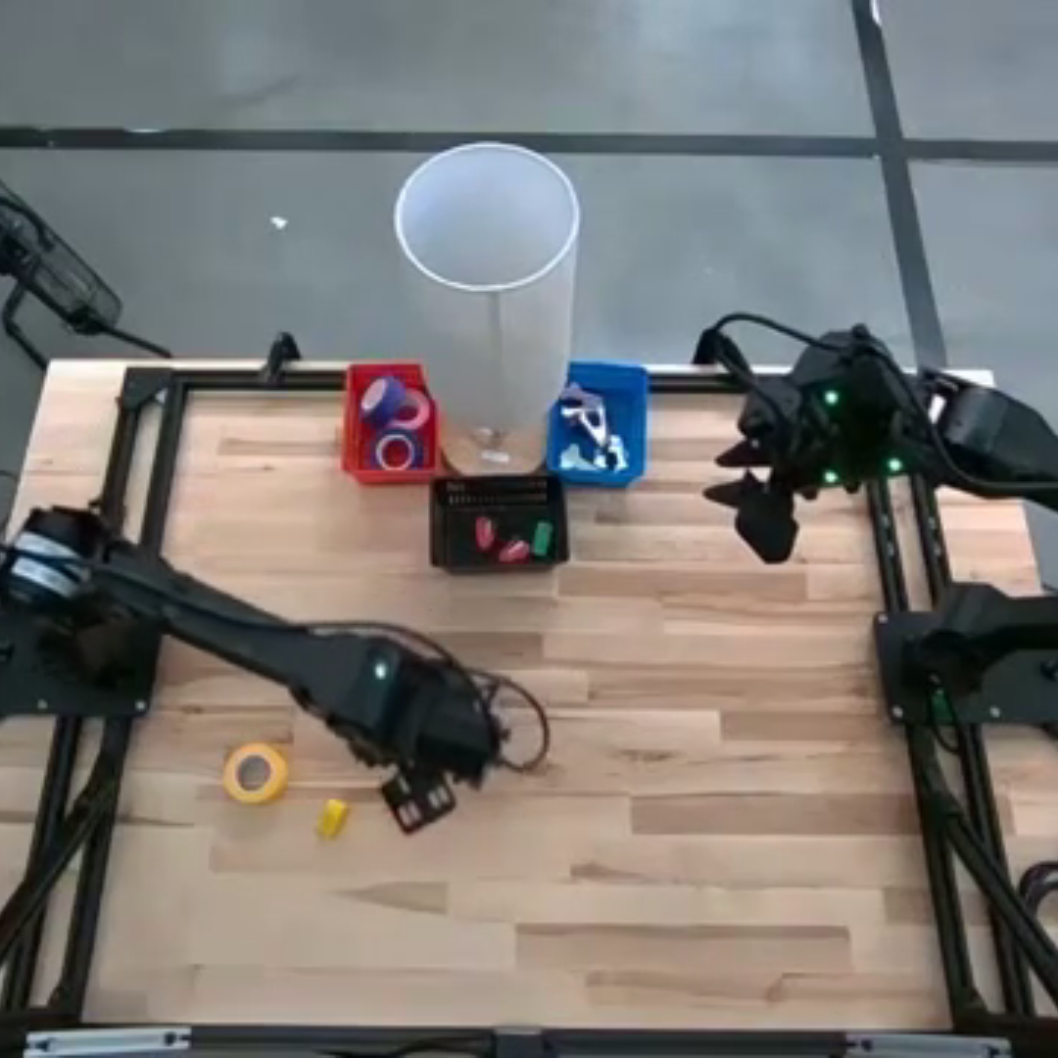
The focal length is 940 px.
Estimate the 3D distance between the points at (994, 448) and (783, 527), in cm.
17.9
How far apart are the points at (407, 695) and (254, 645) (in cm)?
13.1
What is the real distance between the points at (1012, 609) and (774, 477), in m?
0.269
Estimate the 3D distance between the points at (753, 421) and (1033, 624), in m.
0.328
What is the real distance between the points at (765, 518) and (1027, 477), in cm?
19.6
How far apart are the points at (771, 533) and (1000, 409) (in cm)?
19.6
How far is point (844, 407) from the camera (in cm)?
72.9
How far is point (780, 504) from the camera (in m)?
0.808
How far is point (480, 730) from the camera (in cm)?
73.1
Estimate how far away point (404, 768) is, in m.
0.846
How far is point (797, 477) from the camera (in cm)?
81.6
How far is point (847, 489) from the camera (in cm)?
80.7
